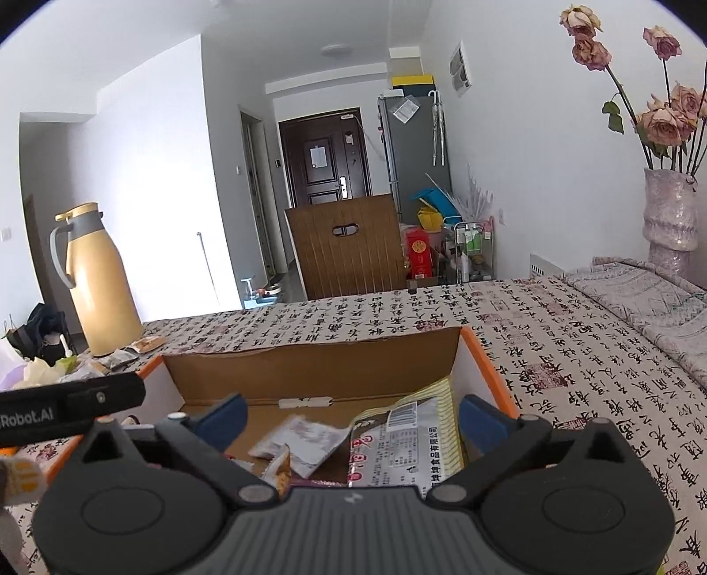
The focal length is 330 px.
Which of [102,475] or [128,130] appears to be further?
[128,130]

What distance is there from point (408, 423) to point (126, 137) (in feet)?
11.212

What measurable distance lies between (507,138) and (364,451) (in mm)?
1688

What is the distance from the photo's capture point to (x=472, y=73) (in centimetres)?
150.4

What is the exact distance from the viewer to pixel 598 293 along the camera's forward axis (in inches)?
17.51

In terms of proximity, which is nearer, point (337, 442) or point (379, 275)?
point (337, 442)

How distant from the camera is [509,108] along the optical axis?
1205 millimetres

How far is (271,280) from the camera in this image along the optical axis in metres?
3.718

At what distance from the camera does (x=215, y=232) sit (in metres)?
2.547

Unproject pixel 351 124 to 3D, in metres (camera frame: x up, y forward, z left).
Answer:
(2.746, 4.056, 0.046)

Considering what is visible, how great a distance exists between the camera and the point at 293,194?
4.465 meters

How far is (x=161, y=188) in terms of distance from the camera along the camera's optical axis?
2.377m

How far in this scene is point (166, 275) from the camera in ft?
8.787

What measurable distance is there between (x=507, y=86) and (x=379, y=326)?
1.463m

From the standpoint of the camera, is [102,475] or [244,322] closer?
[102,475]

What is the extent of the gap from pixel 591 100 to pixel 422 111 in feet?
7.293

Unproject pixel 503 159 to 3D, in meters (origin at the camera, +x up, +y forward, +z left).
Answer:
(0.855, 1.474, -0.789)
